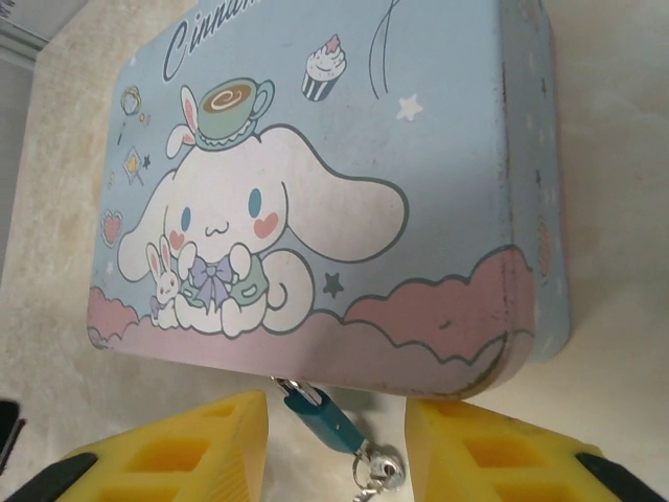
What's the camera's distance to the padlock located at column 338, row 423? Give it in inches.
approximately 5.9 in

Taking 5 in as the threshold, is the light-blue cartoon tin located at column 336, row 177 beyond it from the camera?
no

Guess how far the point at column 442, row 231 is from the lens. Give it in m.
approximately 0.078 m

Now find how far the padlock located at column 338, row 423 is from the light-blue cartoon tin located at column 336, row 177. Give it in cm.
approximately 9.6 cm

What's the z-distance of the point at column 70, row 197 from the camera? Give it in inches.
approximately 16.6 in

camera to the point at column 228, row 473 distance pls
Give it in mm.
approximately 66 mm

